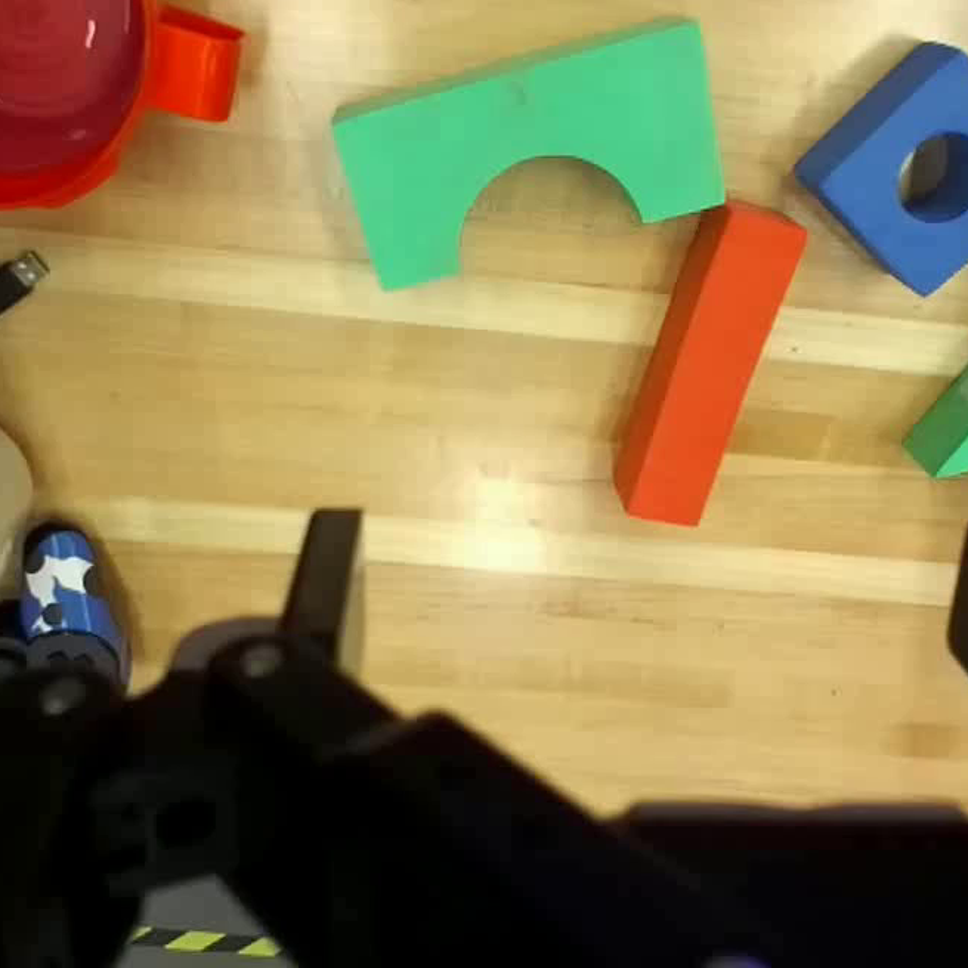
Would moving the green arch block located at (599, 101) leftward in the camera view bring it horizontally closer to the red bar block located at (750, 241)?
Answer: no
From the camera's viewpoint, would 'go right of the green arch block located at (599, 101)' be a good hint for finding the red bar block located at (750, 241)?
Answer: yes
